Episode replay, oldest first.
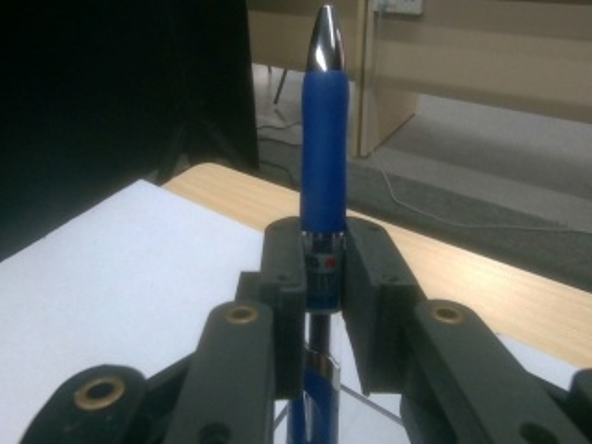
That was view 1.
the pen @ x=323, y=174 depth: 8.3cm
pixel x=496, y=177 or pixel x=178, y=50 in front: Pixel x=178, y=50
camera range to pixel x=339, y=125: 8.4cm
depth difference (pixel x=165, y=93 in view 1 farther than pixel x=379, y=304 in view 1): 103.2cm
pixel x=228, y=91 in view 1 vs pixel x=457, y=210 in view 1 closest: Pixel x=228, y=91 in view 1
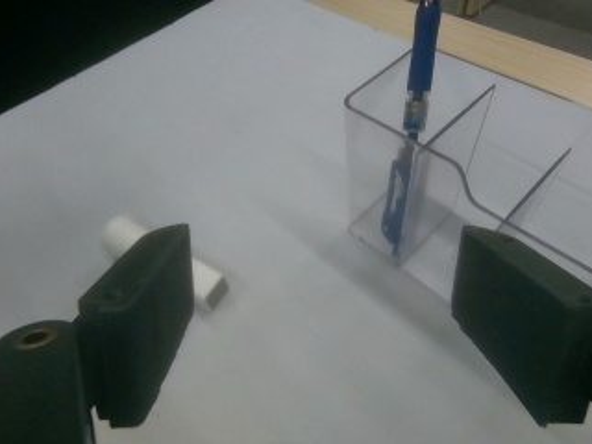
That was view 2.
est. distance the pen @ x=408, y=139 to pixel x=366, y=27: 29.4cm
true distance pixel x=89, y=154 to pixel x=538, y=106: 33.0cm
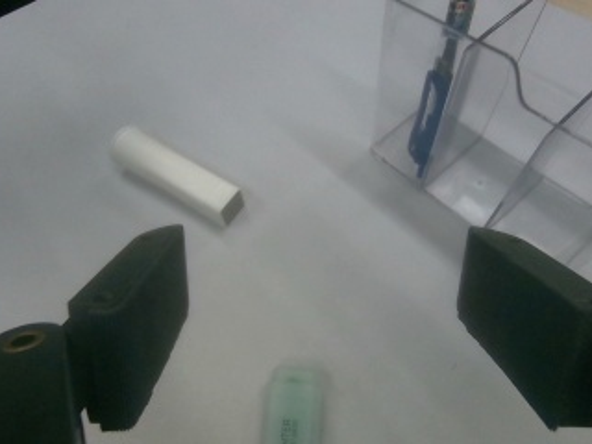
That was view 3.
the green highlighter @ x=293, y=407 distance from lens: 16.9cm
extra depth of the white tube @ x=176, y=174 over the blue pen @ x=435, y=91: 5.0cm
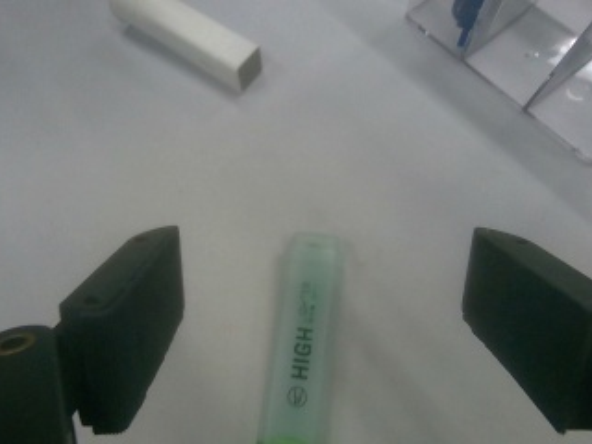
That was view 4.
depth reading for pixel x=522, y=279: 7.4cm
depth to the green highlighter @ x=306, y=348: 15.2cm
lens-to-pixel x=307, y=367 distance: 15.1cm
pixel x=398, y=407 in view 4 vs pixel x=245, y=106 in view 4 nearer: Pixel x=398, y=407 in view 4
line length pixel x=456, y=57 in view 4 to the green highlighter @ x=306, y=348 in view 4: 16.8cm
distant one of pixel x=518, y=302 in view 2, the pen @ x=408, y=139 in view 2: The pen @ x=408, y=139 in view 2
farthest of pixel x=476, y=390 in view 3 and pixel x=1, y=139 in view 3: Pixel x=1, y=139 in view 3
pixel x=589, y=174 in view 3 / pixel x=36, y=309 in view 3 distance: 26.6cm
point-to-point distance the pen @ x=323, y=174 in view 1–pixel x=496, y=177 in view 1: 180.1cm
